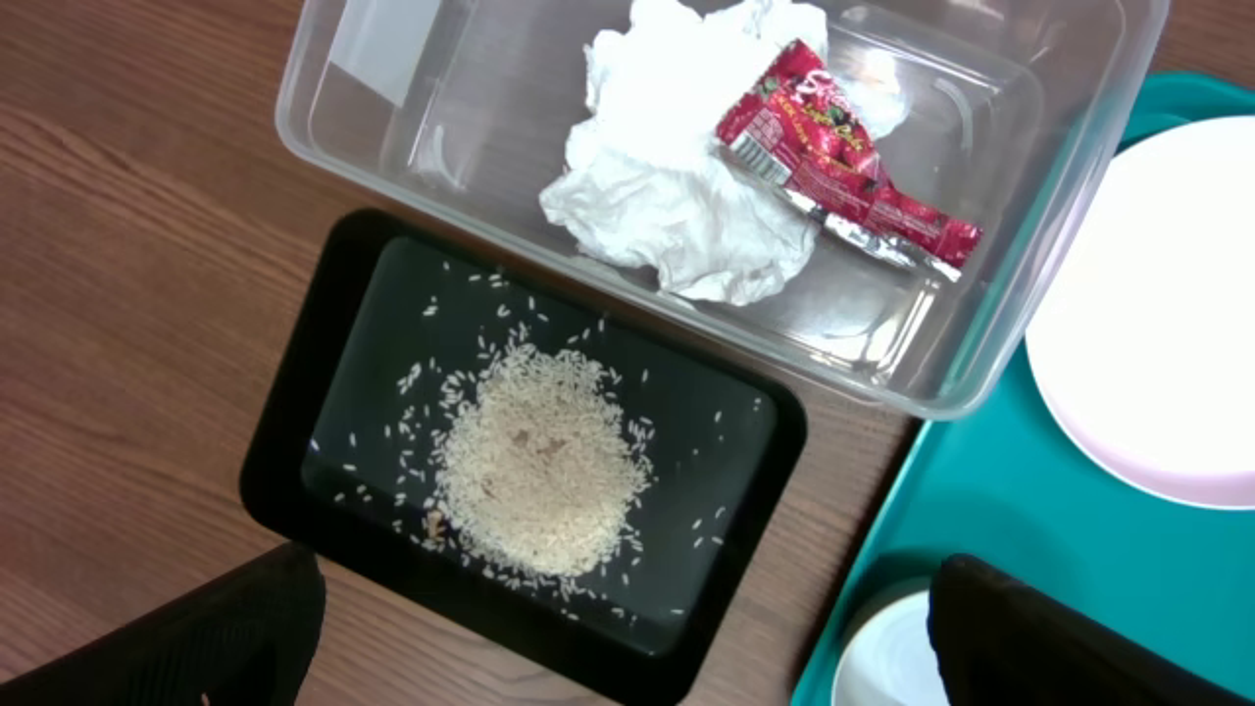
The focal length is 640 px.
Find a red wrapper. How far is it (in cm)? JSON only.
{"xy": [795, 136], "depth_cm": 31.4}
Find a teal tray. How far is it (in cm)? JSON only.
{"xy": [1001, 497], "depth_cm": 33.6}
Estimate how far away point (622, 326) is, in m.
0.358
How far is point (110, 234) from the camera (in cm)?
40.2
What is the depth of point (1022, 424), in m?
0.332
